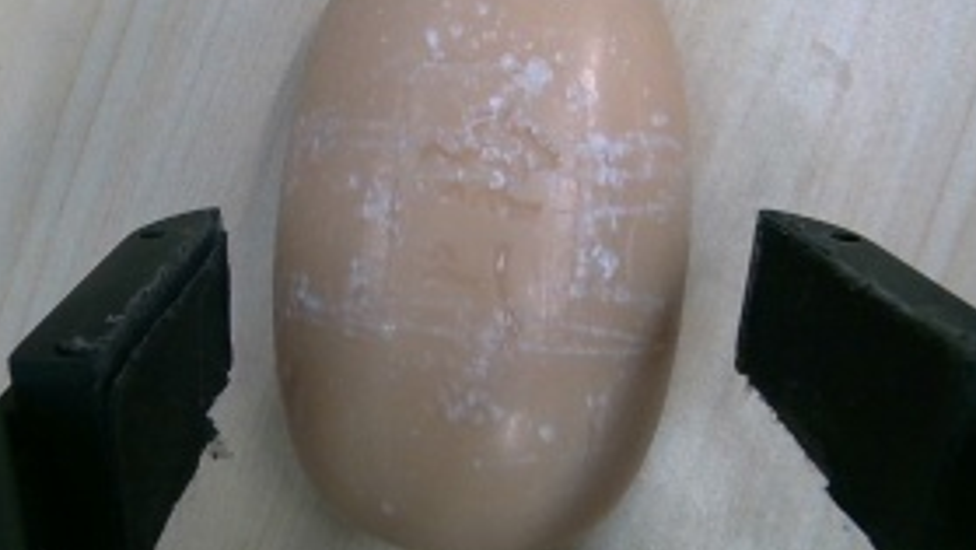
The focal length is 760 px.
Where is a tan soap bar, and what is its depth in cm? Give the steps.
Position in the image: (484, 236)
Endpoints: (281, 239), (683, 239)
Apparent span = 683 - 281 = 402 px
Physical span ≈ 5.6 cm
Distance from the camera = focal length * physical span / apparent span = 760 * 5.6 / 402 = 10.6 cm
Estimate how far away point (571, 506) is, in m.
0.104
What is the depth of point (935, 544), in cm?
6.8
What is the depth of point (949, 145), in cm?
12.3
